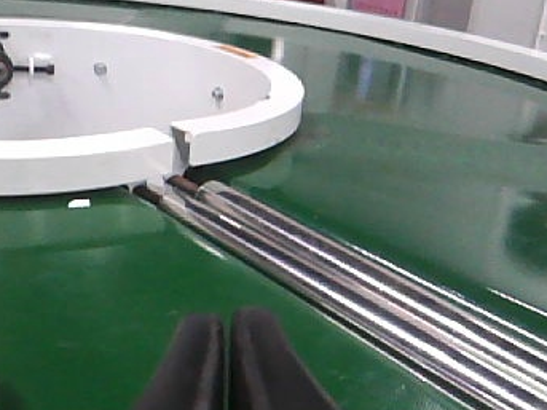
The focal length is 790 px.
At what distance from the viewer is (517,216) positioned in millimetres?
716

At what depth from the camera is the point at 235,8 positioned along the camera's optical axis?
1.613 metres

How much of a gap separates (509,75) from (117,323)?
990 millimetres

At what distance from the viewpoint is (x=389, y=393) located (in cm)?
44.1

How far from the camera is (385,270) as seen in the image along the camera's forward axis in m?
0.584

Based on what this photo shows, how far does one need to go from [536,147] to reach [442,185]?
0.217 metres

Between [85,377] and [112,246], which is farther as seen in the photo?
[112,246]

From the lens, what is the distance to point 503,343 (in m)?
0.504

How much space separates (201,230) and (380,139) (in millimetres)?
341

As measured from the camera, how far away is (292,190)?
0.720 m

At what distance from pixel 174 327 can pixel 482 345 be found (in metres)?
0.188

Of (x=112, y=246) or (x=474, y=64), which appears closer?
(x=112, y=246)

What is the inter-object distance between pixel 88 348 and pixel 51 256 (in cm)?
11.7

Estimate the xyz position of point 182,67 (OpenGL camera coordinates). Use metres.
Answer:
(-0.127, 0.193, -1.098)

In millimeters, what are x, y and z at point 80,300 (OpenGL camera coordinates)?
(-121, -60, -493)

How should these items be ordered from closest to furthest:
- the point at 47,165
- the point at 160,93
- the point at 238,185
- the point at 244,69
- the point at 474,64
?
1. the point at 47,165
2. the point at 238,185
3. the point at 244,69
4. the point at 160,93
5. the point at 474,64

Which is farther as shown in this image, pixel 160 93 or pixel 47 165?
pixel 160 93

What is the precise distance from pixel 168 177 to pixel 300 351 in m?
0.273

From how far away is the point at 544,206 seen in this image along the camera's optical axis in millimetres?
744

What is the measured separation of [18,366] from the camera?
0.423 metres

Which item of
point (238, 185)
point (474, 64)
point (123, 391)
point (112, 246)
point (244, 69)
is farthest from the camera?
point (474, 64)

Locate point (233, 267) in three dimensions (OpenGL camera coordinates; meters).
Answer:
(-0.028, -0.044, -0.558)

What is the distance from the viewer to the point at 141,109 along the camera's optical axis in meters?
1.127
